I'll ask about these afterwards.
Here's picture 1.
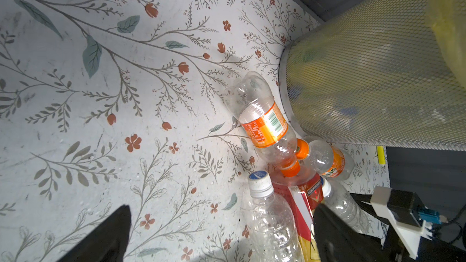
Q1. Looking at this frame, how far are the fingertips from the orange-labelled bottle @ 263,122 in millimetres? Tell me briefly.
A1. 160 millimeters from the fingertips.

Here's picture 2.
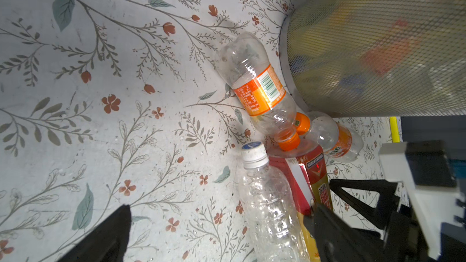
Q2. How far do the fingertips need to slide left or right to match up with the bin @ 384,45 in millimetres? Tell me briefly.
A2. About 184 millimeters to the right.

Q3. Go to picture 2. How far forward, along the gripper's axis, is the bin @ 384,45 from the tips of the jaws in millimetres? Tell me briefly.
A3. Around 150 millimeters to go.

